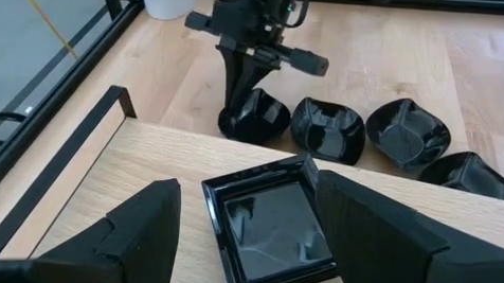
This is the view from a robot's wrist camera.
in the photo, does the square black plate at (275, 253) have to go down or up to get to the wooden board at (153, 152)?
up
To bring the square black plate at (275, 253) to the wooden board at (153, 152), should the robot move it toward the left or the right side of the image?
left
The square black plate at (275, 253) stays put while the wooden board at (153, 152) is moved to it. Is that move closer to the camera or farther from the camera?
closer
